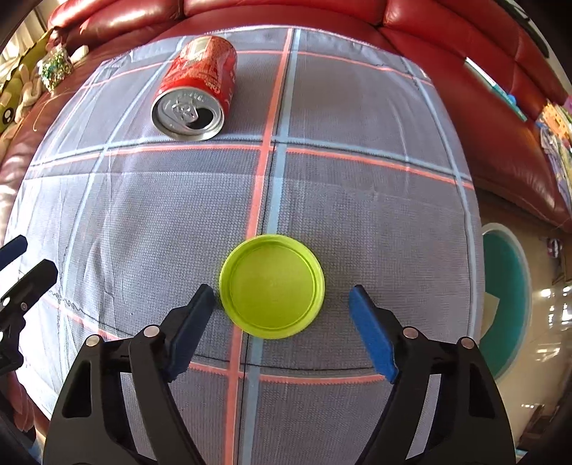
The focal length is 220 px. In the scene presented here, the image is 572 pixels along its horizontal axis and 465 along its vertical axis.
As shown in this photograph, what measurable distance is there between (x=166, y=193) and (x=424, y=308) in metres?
0.20

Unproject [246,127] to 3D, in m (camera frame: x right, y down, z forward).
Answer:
(-0.025, -0.083, 0.157)

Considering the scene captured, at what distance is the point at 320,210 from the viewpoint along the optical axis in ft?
0.45

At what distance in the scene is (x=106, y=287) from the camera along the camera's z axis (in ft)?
0.39

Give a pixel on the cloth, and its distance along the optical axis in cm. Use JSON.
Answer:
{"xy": [375, 214], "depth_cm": 13.6}

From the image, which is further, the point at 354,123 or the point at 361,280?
the point at 354,123

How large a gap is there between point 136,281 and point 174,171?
3.27 inches

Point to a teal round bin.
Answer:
[504,304]

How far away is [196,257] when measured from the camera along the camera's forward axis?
12.7cm

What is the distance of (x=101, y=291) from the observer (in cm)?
11.7

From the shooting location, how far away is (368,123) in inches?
6.33

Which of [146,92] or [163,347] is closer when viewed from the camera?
[163,347]

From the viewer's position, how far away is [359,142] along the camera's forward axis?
15.4 cm

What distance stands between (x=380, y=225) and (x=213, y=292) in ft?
0.37

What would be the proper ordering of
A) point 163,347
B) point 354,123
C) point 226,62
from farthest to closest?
point 354,123 → point 226,62 → point 163,347

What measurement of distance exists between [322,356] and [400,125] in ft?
0.65

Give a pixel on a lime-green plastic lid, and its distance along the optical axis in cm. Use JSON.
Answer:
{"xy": [271, 286], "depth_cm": 11.9}

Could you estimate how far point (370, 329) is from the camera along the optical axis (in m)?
0.08

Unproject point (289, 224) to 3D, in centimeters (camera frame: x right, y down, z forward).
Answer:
(0.6, -0.5, 13.3)

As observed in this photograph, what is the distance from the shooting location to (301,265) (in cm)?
12.0
